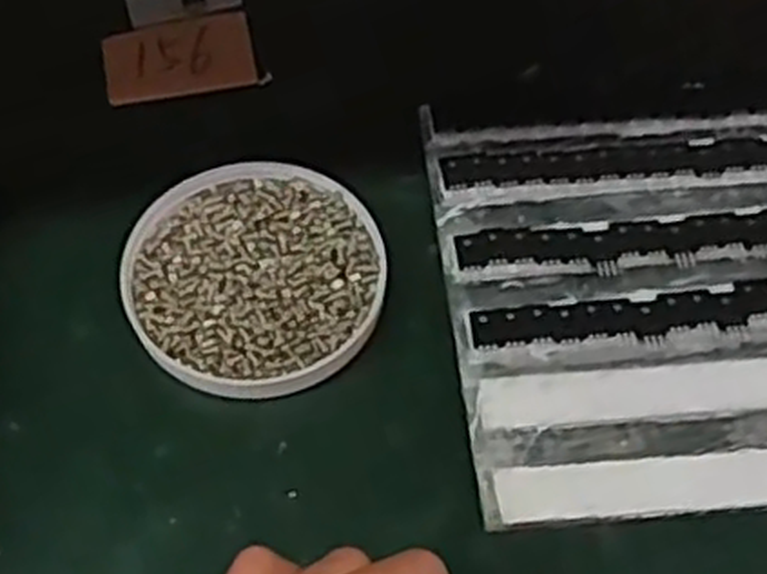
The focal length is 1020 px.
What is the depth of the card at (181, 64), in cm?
45.2
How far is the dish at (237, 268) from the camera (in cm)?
39.2
